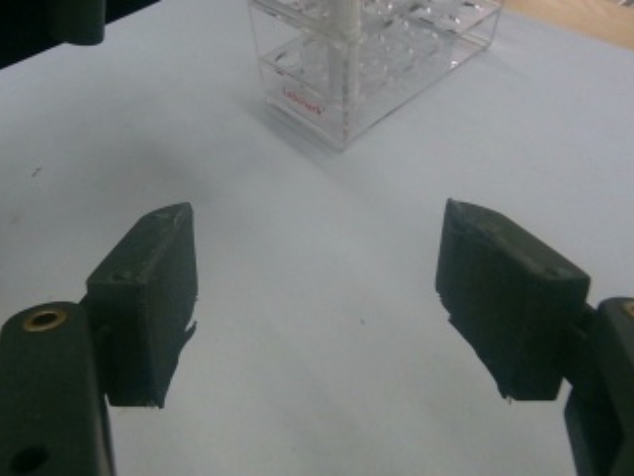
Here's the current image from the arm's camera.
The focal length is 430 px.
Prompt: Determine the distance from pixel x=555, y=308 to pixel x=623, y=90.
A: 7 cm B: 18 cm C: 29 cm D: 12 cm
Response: C: 29 cm

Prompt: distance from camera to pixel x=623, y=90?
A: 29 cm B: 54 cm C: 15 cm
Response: A: 29 cm

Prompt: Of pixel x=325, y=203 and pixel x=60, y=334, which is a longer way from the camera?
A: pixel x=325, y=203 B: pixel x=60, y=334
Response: A: pixel x=325, y=203

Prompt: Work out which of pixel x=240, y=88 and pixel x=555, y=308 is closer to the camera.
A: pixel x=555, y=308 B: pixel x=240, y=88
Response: A: pixel x=555, y=308

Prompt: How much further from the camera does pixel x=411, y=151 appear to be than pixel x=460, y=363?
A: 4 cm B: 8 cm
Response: B: 8 cm

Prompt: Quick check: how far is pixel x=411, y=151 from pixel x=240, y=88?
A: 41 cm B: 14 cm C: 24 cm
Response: B: 14 cm

